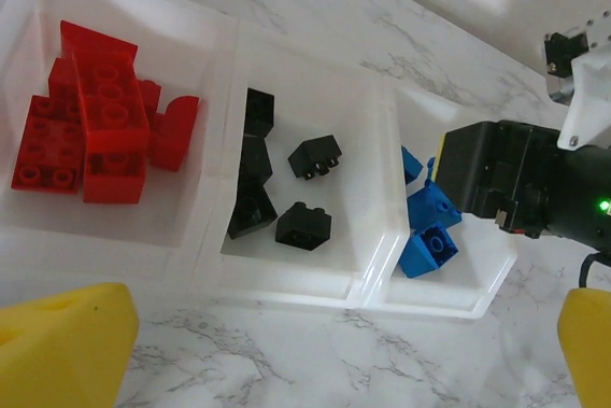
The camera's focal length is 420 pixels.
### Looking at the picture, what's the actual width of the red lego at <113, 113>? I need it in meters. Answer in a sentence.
The red lego at <113, 113> has a width of 0.032m.

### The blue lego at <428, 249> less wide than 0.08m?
yep

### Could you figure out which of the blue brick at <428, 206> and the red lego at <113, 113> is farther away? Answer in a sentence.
Between the blue brick at <428, 206> and the red lego at <113, 113>, the greater distance from the camera belongs to the blue brick.

